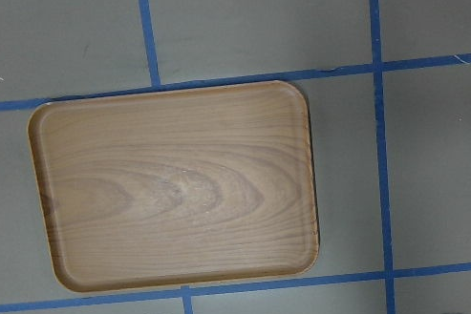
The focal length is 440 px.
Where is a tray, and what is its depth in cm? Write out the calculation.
Pixel: (181, 186)
Endpoints: (41, 200), (312, 175)
Span in pixels = sqrt((312 - 41)^2 + (200 - 175)^2) = 272 px
Physical span: about 31.3 cm
Depth = focal length * physical span / span in pixels = 440 * 31.3 / 272 = 50.6 cm
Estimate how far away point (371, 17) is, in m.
0.473
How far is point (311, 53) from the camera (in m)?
0.479
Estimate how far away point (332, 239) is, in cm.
51.6
